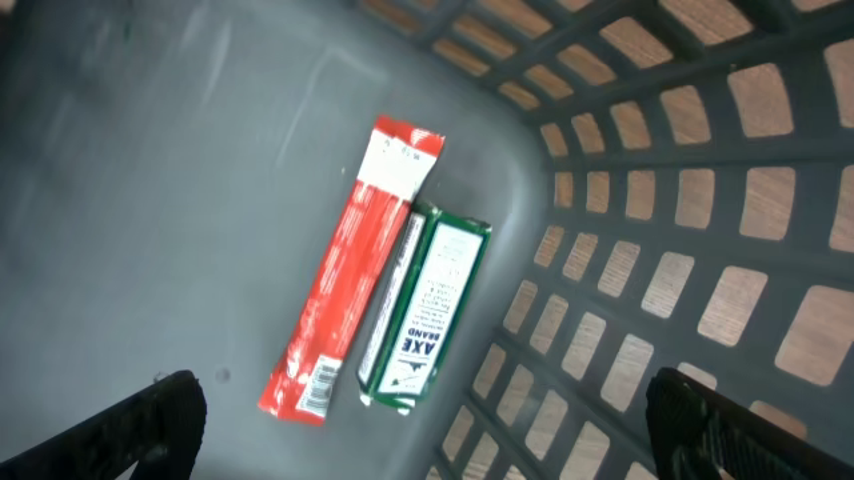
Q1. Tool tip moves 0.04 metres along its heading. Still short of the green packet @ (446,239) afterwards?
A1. yes

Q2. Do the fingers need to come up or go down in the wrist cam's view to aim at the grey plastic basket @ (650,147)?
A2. up

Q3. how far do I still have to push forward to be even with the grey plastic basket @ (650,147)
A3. 0.094 metres

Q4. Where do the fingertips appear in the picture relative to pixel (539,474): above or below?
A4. above

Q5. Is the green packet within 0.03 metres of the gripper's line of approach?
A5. yes

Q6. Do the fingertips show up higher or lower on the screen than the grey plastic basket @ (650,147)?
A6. lower

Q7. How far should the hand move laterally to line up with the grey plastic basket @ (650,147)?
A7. 0.086 metres right

